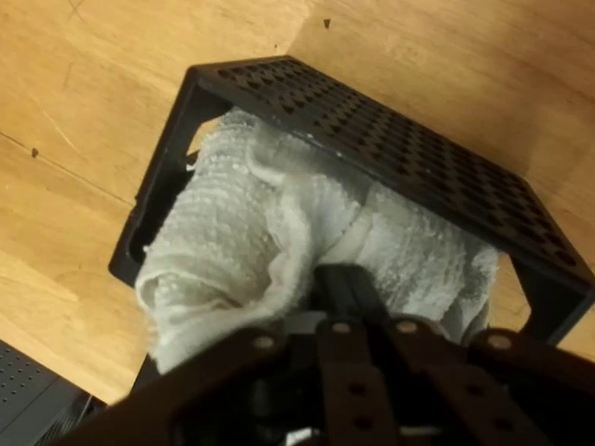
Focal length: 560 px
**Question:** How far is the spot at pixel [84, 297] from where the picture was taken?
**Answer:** 362 mm

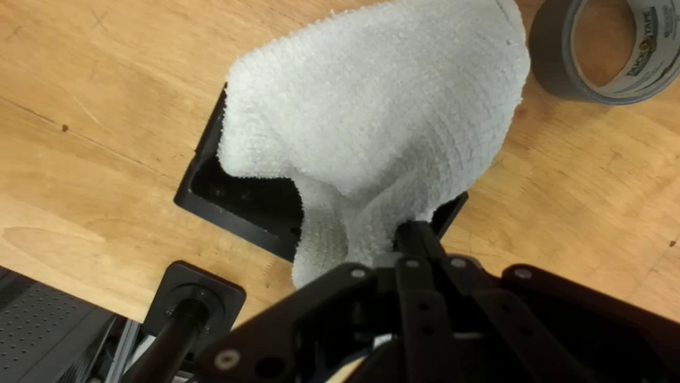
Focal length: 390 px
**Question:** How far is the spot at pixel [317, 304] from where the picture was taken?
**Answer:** 105 mm

